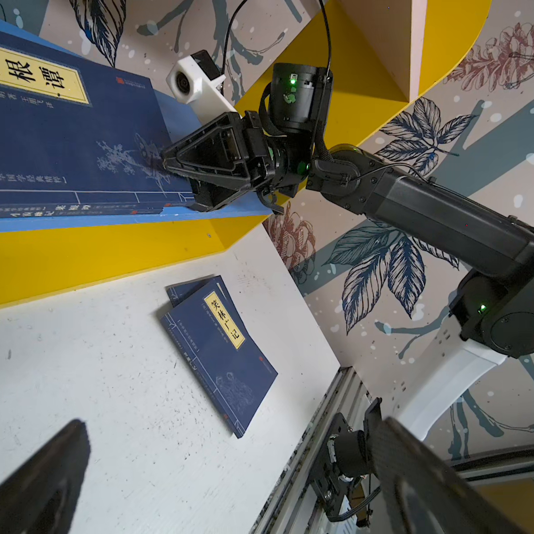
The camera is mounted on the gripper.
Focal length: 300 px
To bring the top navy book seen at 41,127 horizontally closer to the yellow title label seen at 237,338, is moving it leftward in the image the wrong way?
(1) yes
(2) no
1
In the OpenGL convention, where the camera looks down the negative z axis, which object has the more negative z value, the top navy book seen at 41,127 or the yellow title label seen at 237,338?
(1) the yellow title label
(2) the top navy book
1
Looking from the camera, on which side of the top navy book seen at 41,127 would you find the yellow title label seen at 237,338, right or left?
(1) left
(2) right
2
